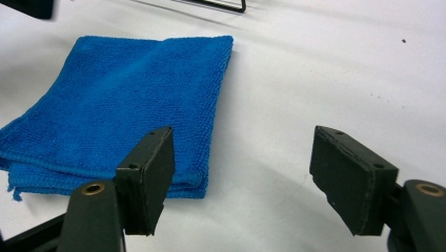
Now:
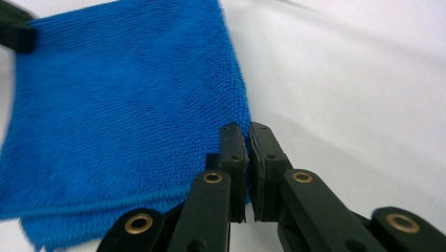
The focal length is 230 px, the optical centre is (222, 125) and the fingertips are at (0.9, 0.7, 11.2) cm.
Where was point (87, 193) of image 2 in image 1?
[71, 160]
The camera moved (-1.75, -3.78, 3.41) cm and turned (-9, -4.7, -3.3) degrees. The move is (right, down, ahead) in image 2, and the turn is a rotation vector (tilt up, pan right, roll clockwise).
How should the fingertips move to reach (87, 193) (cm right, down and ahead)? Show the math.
Match in image 1: (71, 160)
Lens distortion: small
With the camera's turn undone = (71, 160) rotated by (9, 4.7, 3.3) degrees = (97, 115)
Parallax in y = 115 - 193 = -78 px
Pixels from centre = 115 - 125 = -10 px
Depth = (focal length * move down - pixels from centre * move ahead) / parallax = (230 * (-3.78) - (-10) * 3.41) / (-78) = (-869.4 - (-34.1)) / (-78) = -835.3 / (-78) = 10.7 cm
Right of the camera = (x - centre x) * depth / focal length = (87 - 222) * 10.7 / 230 = -6.3 cm
Down from the camera = (y - centre y) * depth / focal length = (193 - 125) * 10.7 / 230 = 3.2 cm
Offset = (right, down, depth) - fingertips = (-6.3, 3.2, 10.7) - (0.9, 0.7, 11.2) = (-7.2, 2.5, -0.5) cm
Between the fingers? no
